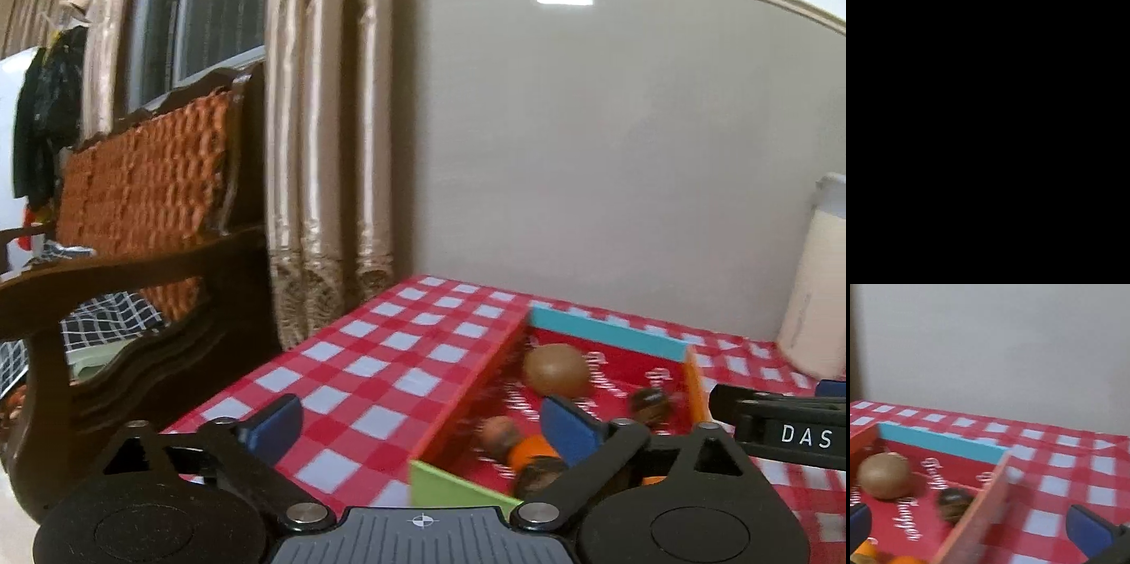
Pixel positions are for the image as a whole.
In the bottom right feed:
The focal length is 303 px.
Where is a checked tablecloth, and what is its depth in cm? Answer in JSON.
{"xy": [1099, 485], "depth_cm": 32.6}
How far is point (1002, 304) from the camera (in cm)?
47.0
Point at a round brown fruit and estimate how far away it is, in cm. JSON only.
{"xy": [884, 476], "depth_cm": 29.0}
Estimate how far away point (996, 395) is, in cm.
54.1
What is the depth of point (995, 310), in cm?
47.9
